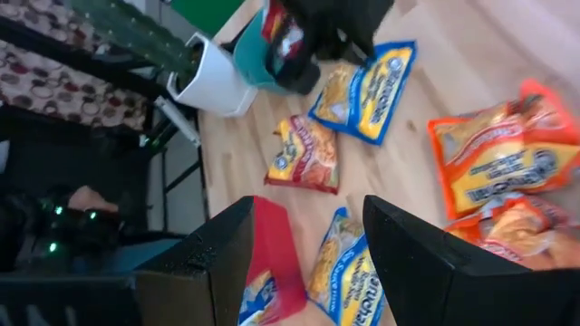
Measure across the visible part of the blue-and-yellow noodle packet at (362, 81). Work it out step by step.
True size ≈ 10.0 cm
Edges: (335, 70), (399, 96)
Size in pixels = √((399 - 335)² + (96 - 70)²) = 69 px
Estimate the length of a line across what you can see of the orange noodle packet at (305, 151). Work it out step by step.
True size ≈ 10.6 cm
Edges: (301, 186), (310, 119)
Size in pixels = √((310 - 301)² + (186 - 119)²) = 68 px
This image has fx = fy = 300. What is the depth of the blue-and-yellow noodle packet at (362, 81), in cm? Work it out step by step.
Distance = focal length · true size / size in pixels = 300 · 10.0 / 69 = 43.5 cm
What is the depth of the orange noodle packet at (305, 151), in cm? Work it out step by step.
Distance = focal length · true size / size in pixels = 300 · 10.6 / 68 = 46.8 cm
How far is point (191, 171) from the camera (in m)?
2.413
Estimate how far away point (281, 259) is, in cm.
43.1
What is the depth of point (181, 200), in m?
2.418
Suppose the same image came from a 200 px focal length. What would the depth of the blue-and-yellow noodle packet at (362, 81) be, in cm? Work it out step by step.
Distance = focal length · true size / size in pixels = 200 · 10.0 / 69 = 29.0 cm
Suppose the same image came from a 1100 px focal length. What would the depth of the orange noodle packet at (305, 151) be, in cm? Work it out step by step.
Distance = focal length · true size / size in pixels = 1100 · 10.6 / 68 = 171.5 cm
